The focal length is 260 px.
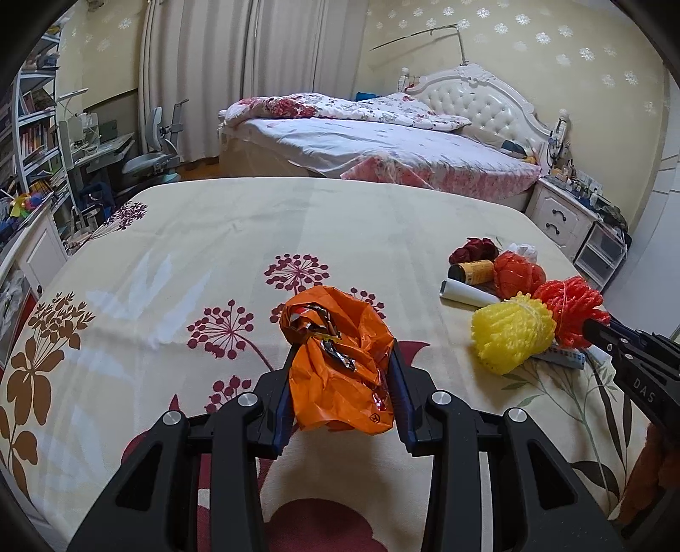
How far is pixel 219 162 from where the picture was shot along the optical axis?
1880 mm

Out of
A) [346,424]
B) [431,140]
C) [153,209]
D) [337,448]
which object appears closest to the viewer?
[346,424]

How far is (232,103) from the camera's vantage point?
1.94 m

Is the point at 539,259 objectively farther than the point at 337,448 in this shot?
Yes

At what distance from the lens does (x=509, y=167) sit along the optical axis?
1111mm

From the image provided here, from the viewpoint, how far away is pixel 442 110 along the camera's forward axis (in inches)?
79.65

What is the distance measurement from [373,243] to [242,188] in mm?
227

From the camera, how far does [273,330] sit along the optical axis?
0.18m

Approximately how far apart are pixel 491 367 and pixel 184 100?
241.5 cm

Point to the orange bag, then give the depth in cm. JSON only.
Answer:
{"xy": [335, 374], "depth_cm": 9.2}

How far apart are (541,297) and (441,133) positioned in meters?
1.76

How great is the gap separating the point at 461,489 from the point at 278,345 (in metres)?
0.15

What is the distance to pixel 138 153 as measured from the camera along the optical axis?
1654 mm

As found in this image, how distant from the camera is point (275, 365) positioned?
0.16 meters

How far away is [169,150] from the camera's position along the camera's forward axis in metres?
1.50

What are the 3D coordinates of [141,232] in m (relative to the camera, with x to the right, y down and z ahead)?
(-0.261, -0.069, 0.257)

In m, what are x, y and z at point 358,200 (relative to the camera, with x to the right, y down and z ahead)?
(0.020, -0.120, 0.357)

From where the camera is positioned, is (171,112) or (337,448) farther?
(171,112)
